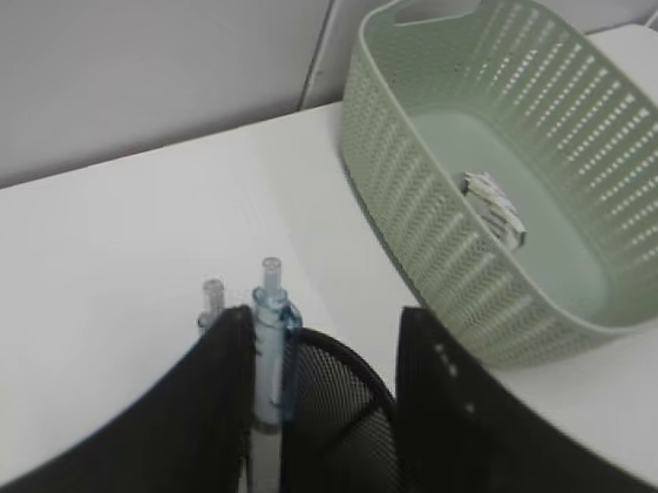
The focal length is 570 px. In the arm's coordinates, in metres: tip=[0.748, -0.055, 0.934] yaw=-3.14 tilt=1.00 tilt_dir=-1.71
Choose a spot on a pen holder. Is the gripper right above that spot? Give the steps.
Pen holder: at (337, 427)
Going straight down, the gripper lands at: (233, 478)
Error right in the image: about 0.024 m
Error up in the image: about 0.003 m
Image right, in the arm's axes = (cos(yaw), sin(yaw)) = (cos(-3.14), sin(-3.14)) = (-1.000, -0.002)
Image up, in the arm's axes = (-sin(yaw), cos(yaw)) = (0.002, -1.000)
Move = error right * image right + error up * image up = 0.024 * (-1.000, -0.002) + 0.003 * (0.002, -1.000) = (-0.024, -0.003) m
Target = tip + move = (0.748, -0.055) + (-0.024, -0.003) = (0.724, -0.058) m
Length of the move = sqrt((-0.024)^2 + (-0.003)^2) = 0.024 m
Lined up (within 0.02 m)? 0.024 >= 0.02, so no
